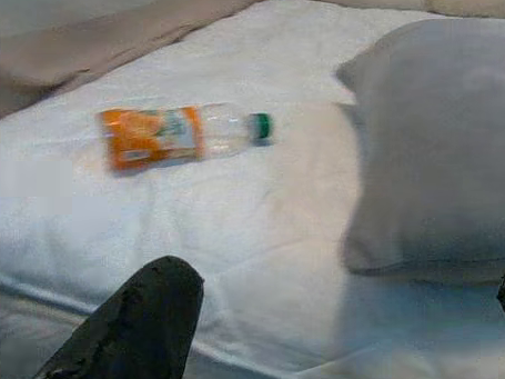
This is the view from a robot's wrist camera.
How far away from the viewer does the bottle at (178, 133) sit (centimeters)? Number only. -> 46.0
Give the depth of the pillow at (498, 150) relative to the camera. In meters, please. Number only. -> 0.284
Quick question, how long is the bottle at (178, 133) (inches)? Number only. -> 7.0
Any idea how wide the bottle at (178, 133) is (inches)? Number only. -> 2.3
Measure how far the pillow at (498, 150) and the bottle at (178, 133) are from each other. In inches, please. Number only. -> 12.4
